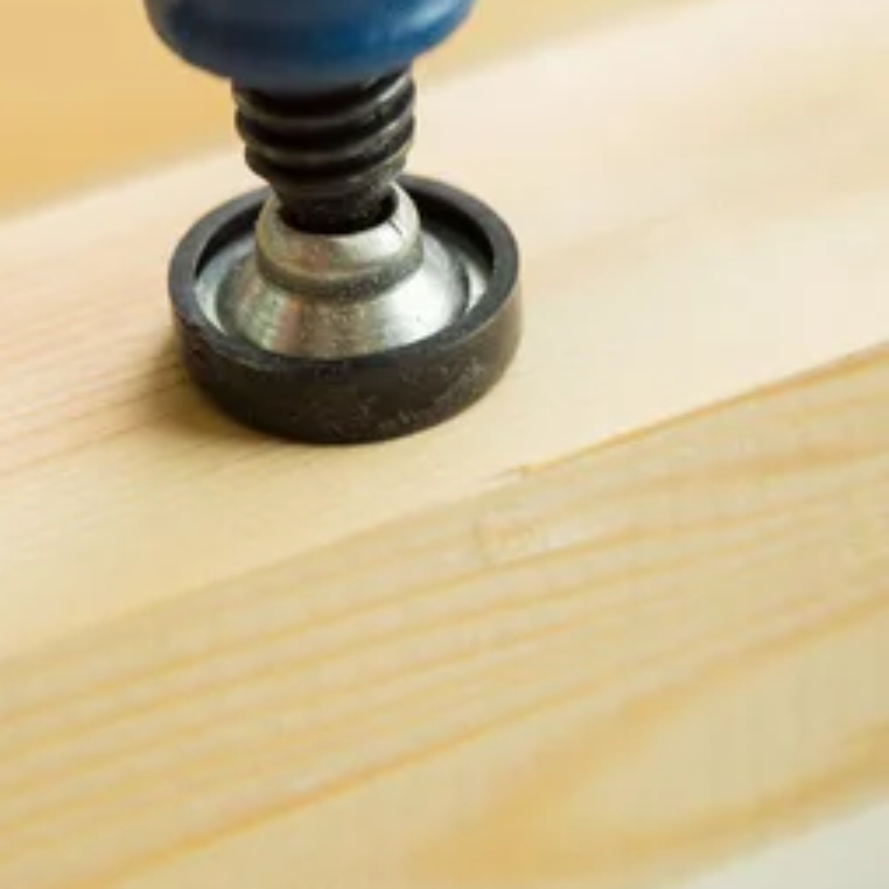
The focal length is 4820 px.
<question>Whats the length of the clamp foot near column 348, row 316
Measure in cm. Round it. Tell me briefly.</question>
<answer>Along its longest axis, the clamp foot near column 348, row 316 measures 3 centimeters.</answer>
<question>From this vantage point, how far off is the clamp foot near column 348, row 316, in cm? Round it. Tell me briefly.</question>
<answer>The depth of the clamp foot near column 348, row 316 is 43 centimeters.</answer>
